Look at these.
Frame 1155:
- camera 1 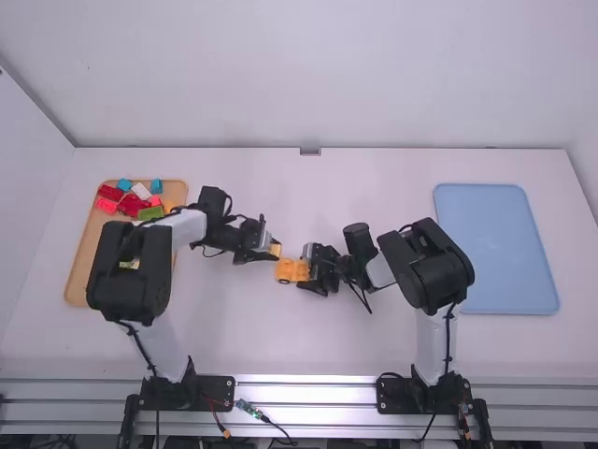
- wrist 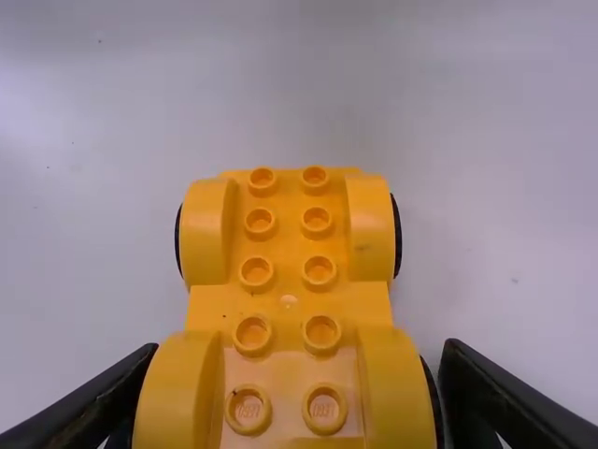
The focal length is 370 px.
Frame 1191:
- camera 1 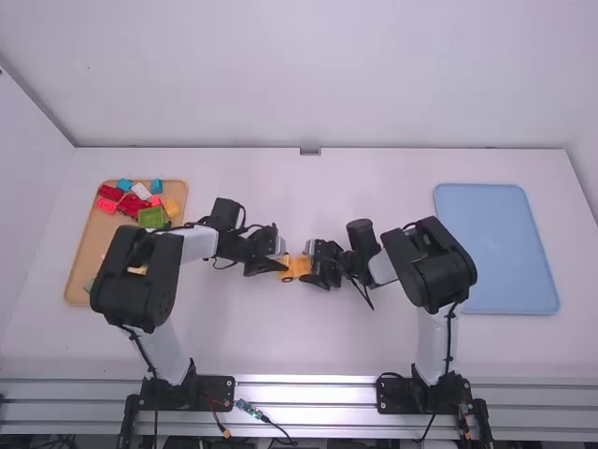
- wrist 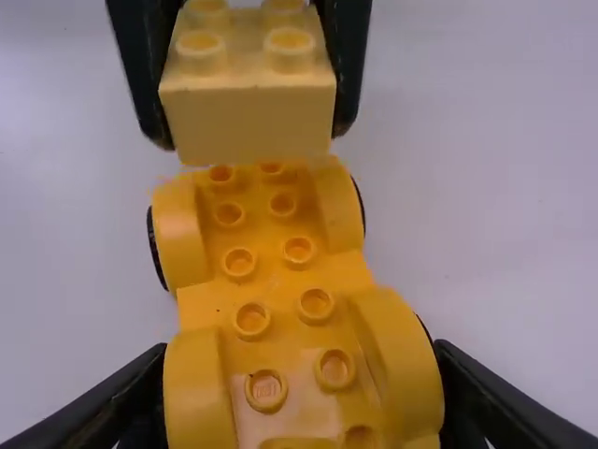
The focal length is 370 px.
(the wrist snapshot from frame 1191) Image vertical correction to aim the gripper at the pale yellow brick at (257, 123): Up.
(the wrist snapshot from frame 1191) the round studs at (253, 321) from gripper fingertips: 2.0 centimeters.
